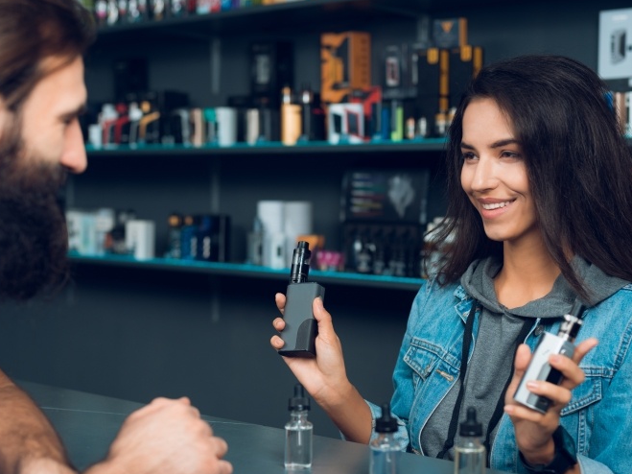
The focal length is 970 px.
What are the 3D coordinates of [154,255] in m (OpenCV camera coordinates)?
(-0.68, 0.08, 4.07)

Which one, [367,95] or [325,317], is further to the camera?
[367,95]

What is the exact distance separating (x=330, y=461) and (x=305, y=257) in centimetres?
33

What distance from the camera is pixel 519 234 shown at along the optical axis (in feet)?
5.94

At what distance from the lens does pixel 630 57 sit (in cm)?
287

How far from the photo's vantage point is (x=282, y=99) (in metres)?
3.65

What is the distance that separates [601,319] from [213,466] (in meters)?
0.80

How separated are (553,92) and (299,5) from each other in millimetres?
1743

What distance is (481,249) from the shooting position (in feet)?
6.54

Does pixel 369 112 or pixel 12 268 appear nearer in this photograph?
pixel 12 268

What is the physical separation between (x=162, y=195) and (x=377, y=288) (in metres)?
1.19

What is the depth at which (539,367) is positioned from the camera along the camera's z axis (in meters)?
1.23

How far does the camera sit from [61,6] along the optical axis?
3.70ft

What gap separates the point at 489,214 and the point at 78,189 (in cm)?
316

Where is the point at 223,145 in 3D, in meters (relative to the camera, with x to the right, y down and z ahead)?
(-0.34, -0.34, 3.64)

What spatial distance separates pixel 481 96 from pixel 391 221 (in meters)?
1.45

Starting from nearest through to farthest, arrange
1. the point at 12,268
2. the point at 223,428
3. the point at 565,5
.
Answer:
the point at 12,268 < the point at 223,428 < the point at 565,5

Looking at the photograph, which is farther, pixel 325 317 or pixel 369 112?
pixel 369 112

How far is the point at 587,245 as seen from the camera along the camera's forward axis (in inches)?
68.5

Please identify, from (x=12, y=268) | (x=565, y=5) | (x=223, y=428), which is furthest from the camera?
(x=565, y=5)

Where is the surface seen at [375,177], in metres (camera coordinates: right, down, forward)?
(0.21, -0.21, 3.37)

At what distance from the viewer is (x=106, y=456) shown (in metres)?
1.16

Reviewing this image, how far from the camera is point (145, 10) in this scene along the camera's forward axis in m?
3.97
